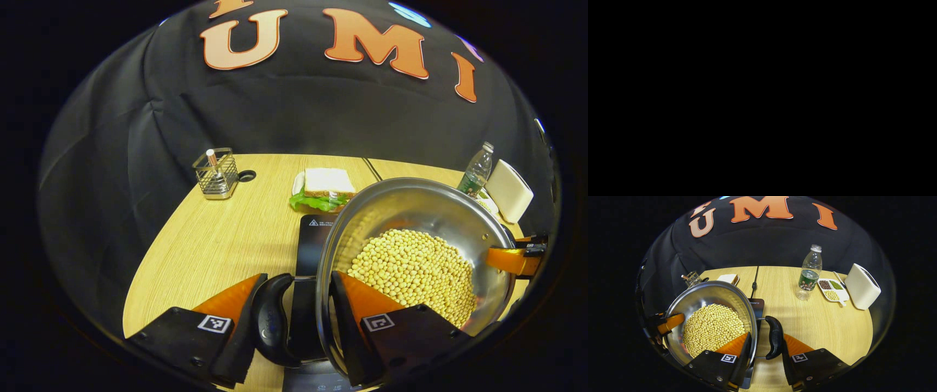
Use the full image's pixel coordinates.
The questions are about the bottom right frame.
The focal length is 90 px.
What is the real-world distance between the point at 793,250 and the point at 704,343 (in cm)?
66.9

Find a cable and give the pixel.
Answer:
(754,286)

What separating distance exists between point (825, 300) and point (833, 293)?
68mm

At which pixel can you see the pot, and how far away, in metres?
[707, 294], 0.214 metres

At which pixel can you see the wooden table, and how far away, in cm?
[819,326], 23.0 cm

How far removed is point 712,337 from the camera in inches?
6.47

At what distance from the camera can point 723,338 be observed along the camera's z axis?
0.165 m

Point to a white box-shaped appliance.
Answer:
(862, 287)

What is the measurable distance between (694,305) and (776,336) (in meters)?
0.253

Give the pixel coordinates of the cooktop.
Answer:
(757, 304)

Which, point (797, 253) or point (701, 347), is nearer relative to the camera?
point (701, 347)

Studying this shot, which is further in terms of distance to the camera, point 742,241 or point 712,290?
point 742,241

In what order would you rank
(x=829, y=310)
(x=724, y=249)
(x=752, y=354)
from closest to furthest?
1. (x=752, y=354)
2. (x=829, y=310)
3. (x=724, y=249)

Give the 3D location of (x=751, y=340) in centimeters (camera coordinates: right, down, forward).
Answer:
(-1.7, 7.4, 11.4)

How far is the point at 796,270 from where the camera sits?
0.491 metres

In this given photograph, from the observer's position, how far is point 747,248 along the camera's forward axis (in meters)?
0.485

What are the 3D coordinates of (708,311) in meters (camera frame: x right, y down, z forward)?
(-0.159, 0.051, 0.215)

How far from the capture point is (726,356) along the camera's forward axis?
6.1 cm

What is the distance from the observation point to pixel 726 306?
0.223 m

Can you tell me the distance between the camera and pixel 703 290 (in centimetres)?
20.6

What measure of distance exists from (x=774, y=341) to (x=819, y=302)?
0.291m

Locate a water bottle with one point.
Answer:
(810, 274)

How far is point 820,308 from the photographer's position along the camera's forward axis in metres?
0.279
